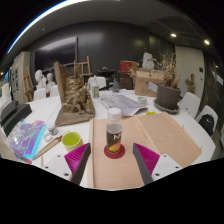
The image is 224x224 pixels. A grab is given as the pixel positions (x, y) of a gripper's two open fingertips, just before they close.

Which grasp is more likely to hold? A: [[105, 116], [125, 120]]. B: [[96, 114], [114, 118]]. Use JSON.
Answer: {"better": "A", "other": "finger_hits_object"}

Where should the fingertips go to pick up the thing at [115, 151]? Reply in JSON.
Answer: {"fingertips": [[104, 120], [124, 120]]}

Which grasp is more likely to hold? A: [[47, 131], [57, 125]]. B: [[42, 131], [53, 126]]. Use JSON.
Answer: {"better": "A", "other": "finger_hits_object"}

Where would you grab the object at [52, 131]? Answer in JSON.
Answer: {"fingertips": [[46, 132], [57, 124]]}

